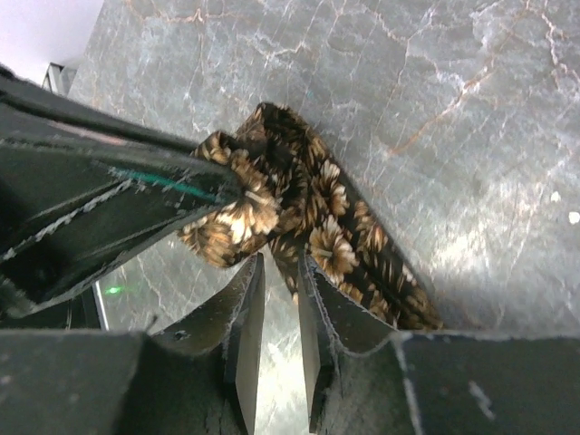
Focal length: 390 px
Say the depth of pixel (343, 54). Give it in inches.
Approximately 6.7 inches
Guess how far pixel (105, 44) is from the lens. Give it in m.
Approximately 0.360 metres
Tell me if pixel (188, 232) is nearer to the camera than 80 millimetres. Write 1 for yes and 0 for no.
0
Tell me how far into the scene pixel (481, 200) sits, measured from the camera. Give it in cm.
Approximately 12.7 centimetres
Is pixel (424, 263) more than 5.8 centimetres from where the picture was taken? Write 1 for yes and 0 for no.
1
